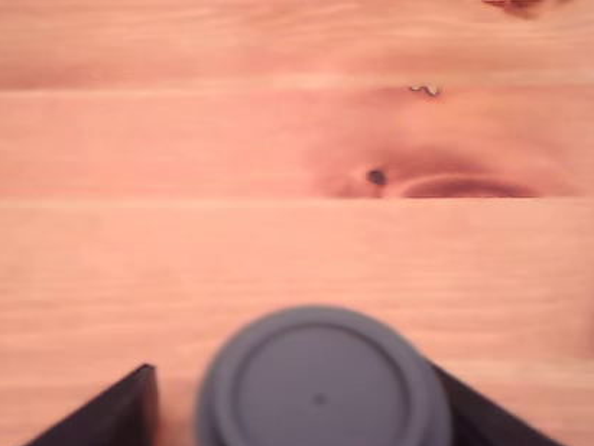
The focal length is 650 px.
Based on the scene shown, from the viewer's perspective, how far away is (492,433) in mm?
98

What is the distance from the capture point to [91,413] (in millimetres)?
106

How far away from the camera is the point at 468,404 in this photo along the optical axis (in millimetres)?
108

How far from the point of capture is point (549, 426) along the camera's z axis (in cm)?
13.8

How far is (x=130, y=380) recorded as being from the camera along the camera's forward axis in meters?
0.120

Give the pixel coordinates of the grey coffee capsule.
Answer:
(323, 426)

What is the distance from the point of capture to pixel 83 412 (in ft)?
0.351
